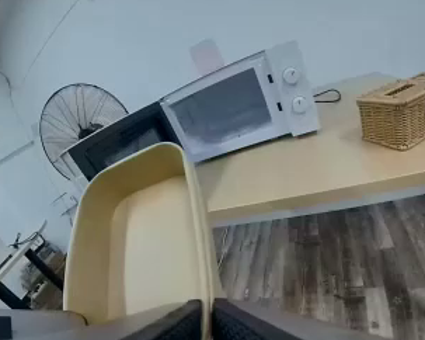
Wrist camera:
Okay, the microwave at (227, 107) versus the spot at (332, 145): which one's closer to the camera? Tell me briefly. Should be the spot at (332, 145).
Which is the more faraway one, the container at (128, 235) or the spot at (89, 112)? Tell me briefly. the spot at (89, 112)
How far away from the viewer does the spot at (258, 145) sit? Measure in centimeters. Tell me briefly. About 72 cm from the camera.
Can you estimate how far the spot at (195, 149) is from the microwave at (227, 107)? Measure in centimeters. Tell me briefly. Straight line: 20 cm.
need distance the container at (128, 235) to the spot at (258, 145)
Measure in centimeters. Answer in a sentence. It's about 60 cm.
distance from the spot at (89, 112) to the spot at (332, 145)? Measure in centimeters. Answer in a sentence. It's about 162 cm.
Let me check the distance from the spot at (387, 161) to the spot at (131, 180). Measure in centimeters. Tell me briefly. Close to 46 cm.
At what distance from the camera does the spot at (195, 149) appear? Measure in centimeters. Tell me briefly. Roughly 78 cm from the viewpoint.
